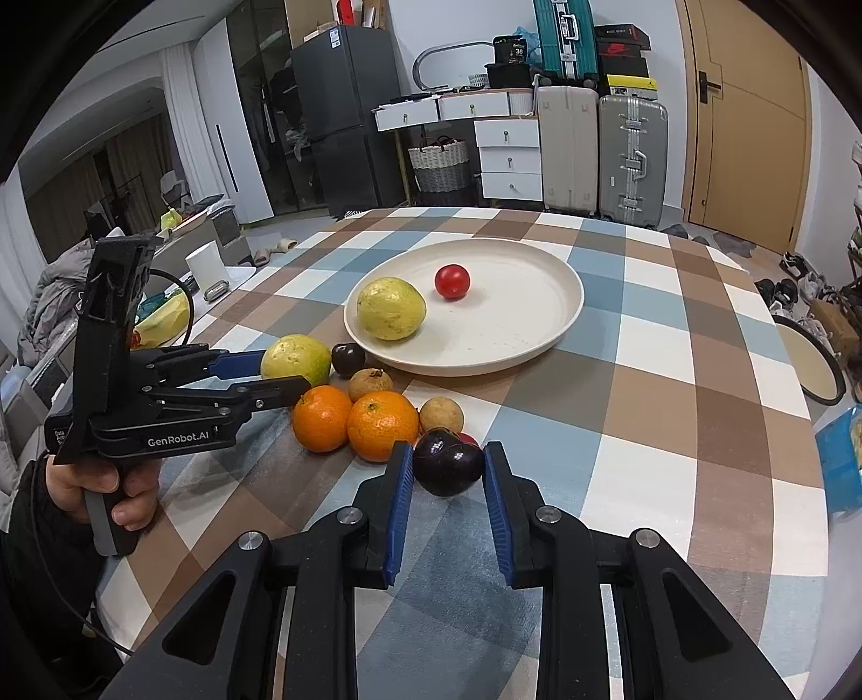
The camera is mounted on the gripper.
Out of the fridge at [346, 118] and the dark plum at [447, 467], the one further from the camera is the fridge.
